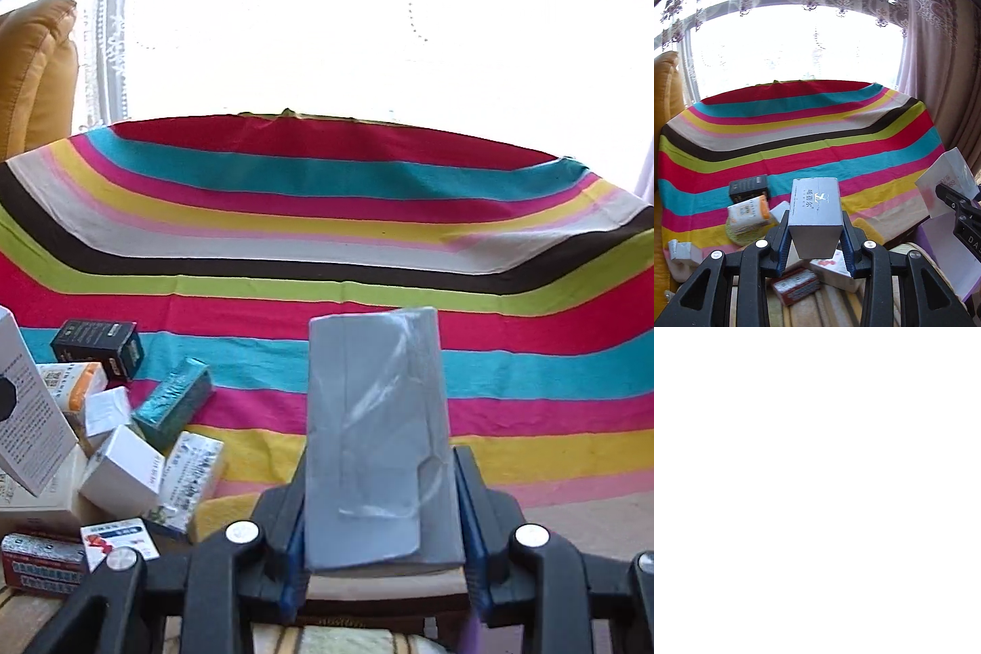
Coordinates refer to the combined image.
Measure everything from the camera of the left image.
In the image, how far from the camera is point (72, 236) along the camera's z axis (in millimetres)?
487

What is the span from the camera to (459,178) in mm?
601

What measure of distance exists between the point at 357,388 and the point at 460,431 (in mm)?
241

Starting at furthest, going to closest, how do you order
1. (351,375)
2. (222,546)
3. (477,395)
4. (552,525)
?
1. (477,395)
2. (552,525)
3. (351,375)
4. (222,546)

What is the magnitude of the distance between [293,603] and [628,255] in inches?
19.20

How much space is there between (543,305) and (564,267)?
0.190 ft

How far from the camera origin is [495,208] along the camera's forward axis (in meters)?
0.583

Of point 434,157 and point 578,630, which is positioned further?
point 434,157

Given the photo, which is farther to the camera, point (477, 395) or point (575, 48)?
point (575, 48)

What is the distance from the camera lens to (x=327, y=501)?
84mm

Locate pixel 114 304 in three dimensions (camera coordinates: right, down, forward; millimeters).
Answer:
(-244, -28, 434)

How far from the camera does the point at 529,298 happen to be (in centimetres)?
45.9

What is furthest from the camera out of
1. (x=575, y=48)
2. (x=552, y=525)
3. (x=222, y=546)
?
(x=575, y=48)

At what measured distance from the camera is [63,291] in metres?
0.451

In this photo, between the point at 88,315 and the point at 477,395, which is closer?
the point at 477,395

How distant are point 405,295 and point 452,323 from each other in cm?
6.8

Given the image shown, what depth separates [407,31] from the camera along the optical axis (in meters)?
0.522

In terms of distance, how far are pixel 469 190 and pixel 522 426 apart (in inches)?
16.28

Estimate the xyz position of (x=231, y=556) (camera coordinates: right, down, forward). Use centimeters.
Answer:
(-2.0, 4.4, 7.1)

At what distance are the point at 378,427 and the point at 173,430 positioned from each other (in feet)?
0.781

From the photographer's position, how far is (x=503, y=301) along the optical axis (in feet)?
1.516

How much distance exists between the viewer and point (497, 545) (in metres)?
0.069

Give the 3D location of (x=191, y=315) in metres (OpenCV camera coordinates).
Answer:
(-0.141, -0.012, 0.417)
